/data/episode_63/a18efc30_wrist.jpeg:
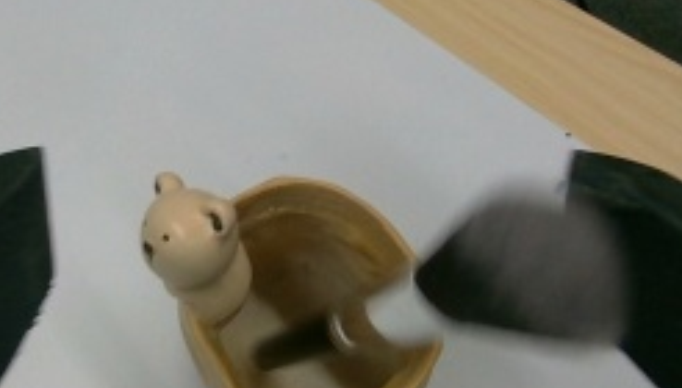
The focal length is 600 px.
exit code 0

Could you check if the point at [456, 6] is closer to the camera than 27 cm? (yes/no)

No.

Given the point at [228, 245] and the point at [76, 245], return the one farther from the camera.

The point at [76, 245].

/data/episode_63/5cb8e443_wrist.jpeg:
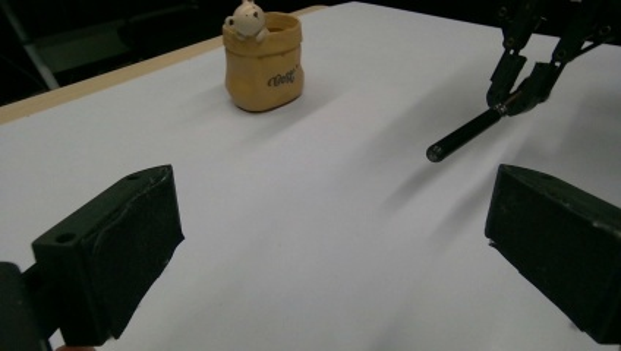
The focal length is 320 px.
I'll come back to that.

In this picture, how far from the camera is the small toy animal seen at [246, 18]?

Around 27 cm.

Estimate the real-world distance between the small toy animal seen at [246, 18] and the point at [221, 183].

Around 14 cm.

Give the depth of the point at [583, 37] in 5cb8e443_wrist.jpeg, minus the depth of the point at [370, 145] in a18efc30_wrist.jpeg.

-10 cm.

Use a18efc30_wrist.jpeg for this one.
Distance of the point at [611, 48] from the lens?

Around 37 cm.

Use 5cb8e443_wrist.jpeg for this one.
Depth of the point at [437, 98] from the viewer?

Around 35 cm.

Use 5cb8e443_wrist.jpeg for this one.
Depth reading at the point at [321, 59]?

Around 44 cm.

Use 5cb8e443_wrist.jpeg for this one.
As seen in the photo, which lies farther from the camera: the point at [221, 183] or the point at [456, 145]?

The point at [221, 183].

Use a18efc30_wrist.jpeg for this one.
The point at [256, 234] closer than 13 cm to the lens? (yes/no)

No.

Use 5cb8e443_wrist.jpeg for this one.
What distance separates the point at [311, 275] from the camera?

Around 19 cm.

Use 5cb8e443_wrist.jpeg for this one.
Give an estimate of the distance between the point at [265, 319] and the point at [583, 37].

Around 26 cm.

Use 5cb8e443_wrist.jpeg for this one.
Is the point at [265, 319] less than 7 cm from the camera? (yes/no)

No.

